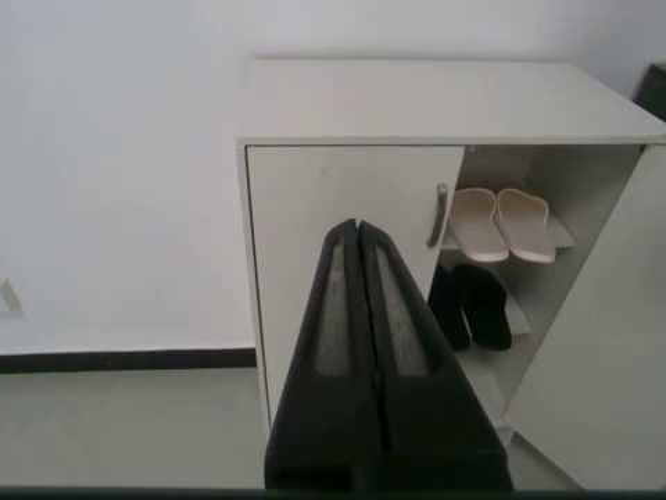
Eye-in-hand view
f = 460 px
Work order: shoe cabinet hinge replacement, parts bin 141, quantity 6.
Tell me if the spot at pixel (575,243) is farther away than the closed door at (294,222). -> yes
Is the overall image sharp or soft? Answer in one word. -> Soft
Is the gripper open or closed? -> The gripper is closed.
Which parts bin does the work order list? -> Parts bin 141
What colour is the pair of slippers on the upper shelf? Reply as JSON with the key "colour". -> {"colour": "cream"}
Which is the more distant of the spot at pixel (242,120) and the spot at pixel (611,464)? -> spot at pixel (611,464)
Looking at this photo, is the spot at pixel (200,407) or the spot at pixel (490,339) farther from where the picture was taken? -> spot at pixel (200,407)
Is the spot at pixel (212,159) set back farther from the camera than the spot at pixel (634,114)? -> yes
